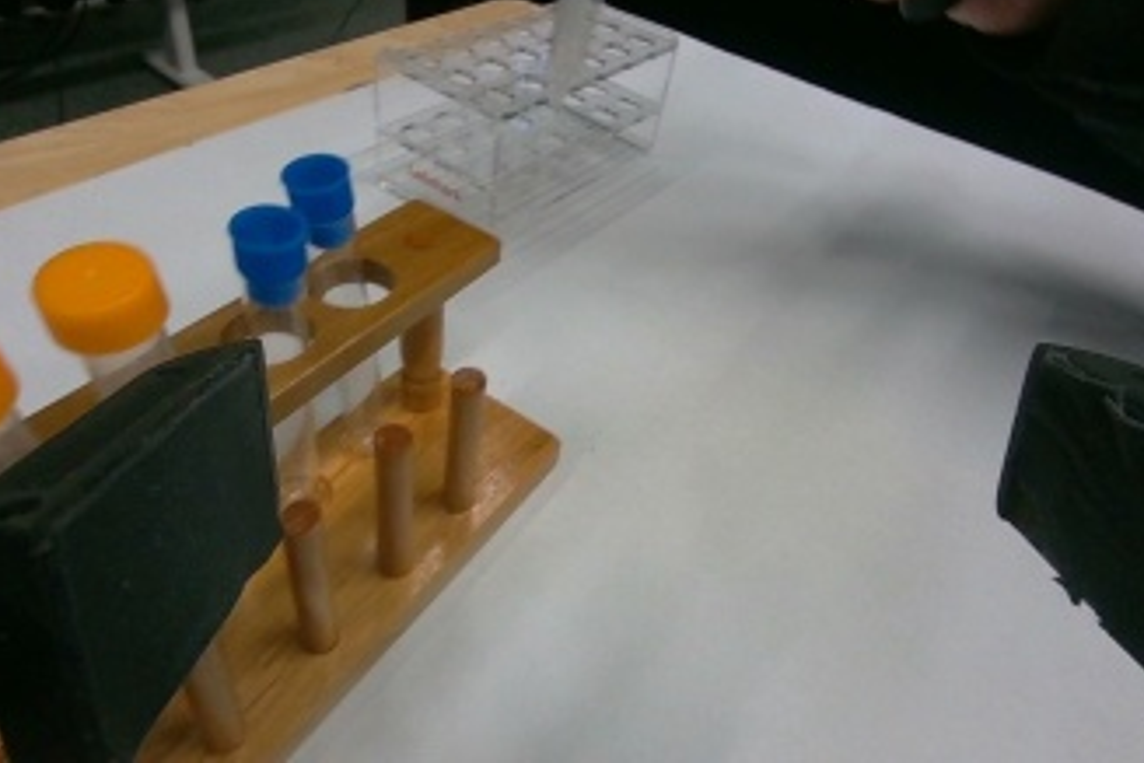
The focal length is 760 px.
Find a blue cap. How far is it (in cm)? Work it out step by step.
Pixel: (264, 229)
Endpoints: (267, 204), (267, 302)
Apparent span = 302 - 204 = 98 px
True span ≈ 2.2 cm
Distance = focal length · true span / apparent span = 760 · 2.2 / 98 = 17.1 cm
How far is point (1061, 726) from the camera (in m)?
0.232
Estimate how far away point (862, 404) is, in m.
0.329
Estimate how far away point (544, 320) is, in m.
0.343
